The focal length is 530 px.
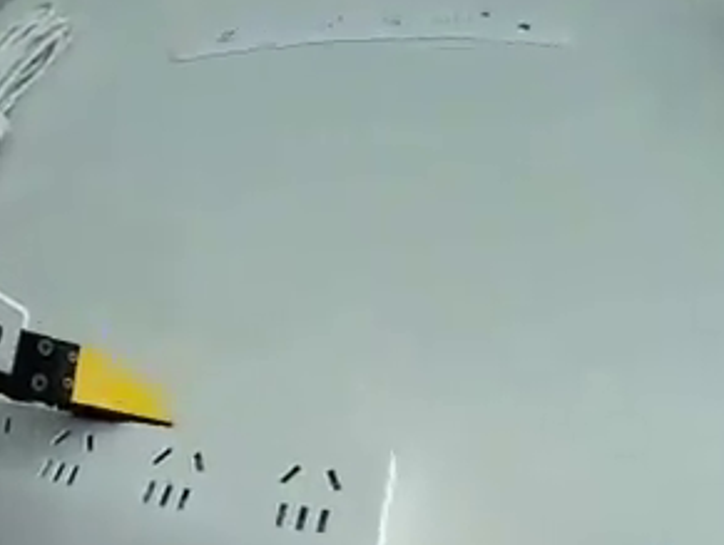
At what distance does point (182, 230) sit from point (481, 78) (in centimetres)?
20.2

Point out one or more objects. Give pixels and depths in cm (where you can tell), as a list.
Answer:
- coiled white cord (6, 65)
- power strip (167, 489): 14.5 cm

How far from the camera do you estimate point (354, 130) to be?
286 mm

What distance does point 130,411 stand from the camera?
0.166 meters

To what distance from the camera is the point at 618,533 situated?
0.501 ft

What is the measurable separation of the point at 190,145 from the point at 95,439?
0.190m

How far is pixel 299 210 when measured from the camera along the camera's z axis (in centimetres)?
25.2

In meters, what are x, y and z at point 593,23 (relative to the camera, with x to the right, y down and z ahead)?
(0.187, -0.206, 0.361)

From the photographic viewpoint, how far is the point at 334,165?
10.63 inches

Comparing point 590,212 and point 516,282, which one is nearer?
point 516,282

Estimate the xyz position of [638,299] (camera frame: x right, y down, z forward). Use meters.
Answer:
(0.122, 0.008, 0.209)

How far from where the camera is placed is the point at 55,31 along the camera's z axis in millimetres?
412

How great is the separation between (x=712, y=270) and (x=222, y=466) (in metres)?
0.235

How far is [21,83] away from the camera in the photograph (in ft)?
1.278

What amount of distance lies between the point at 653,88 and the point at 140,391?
1.162ft

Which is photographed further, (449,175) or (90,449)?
(449,175)

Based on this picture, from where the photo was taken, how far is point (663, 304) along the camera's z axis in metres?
0.206

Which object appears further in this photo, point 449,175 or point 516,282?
point 449,175
